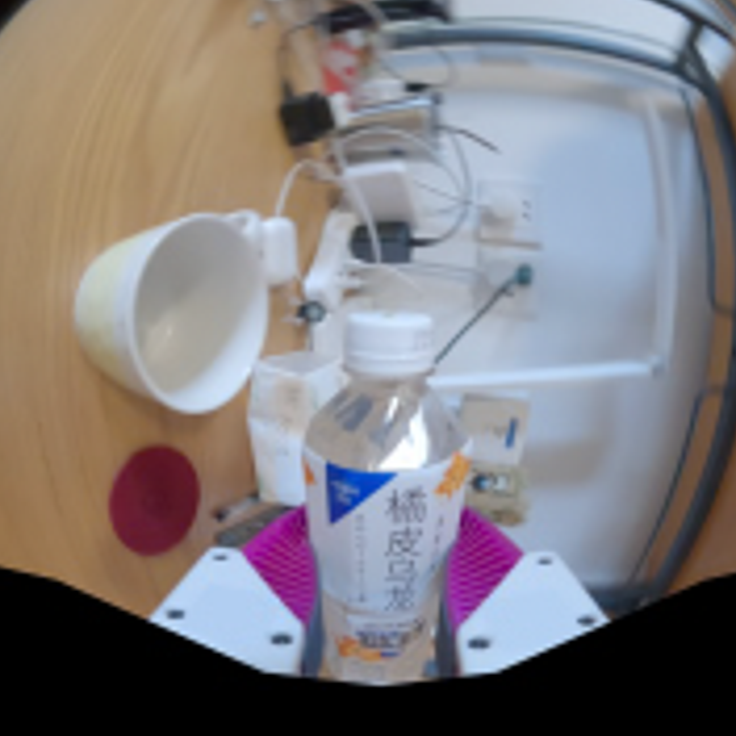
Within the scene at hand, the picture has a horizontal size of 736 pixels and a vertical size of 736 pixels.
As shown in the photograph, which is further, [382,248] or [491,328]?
[491,328]

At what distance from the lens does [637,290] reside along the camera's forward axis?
36.4 cm

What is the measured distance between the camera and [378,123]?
0.306m

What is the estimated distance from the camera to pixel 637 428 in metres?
0.390

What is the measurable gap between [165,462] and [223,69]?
0.302m

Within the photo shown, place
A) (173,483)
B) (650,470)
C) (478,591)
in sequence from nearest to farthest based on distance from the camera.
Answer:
(478,591) → (173,483) → (650,470)

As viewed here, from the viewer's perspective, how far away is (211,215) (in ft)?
0.451

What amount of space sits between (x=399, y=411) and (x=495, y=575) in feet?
0.183

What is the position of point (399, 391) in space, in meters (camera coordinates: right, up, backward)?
(0.009, -0.007, -0.103)

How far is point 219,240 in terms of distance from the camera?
0.537ft

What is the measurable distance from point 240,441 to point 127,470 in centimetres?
12.1

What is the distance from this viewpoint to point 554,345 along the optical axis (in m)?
0.420

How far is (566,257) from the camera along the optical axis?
1.294ft

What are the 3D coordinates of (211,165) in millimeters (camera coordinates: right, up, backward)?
(-118, 148, -221)

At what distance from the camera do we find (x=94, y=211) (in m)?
0.145

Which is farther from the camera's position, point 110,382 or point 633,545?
point 633,545

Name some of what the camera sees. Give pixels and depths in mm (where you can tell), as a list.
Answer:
- wooden table [39, 223]
- white cup [173, 311]: 207 mm
- dark red round coaster [156, 499]: 214 mm
- clear plastic bottle [386, 495]
- small yellow packet [487, 424]: 416 mm

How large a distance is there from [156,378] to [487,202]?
1.364 ft
